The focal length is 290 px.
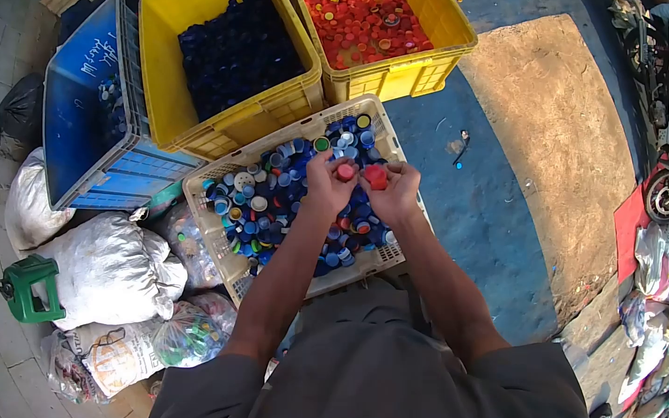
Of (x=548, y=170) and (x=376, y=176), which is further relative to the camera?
(x=548, y=170)

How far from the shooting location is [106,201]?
27.34 inches

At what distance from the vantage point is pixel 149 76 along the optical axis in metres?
0.581

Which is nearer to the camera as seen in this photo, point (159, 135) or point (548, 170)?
point (159, 135)

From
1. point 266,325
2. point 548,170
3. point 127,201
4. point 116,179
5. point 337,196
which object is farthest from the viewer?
point 548,170

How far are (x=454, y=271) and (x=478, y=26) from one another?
173.7cm

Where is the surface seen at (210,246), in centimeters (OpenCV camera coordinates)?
(-28.0, 8.9, 61.0)

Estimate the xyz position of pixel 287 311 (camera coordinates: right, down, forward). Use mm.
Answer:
(-67, 149, 395)

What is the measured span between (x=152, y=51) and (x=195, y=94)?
0.705ft

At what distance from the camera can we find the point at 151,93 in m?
0.576

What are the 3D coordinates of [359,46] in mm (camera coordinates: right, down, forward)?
(91, -565, 888)

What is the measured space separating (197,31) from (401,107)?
1.012 meters

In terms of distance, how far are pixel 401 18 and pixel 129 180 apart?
105.3 cm

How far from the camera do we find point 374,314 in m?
0.477

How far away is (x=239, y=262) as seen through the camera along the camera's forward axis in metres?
0.684

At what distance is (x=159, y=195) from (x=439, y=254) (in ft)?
4.227

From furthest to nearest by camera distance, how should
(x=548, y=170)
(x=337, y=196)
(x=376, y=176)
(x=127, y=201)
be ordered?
1. (x=548, y=170)
2. (x=127, y=201)
3. (x=376, y=176)
4. (x=337, y=196)

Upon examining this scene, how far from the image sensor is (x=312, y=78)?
55.8cm

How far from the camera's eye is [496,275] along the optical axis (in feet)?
4.365

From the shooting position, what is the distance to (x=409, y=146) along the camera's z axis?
1340 mm

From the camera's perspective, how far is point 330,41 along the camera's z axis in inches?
35.32

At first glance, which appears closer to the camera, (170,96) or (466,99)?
(170,96)

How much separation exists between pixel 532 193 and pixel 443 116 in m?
0.689
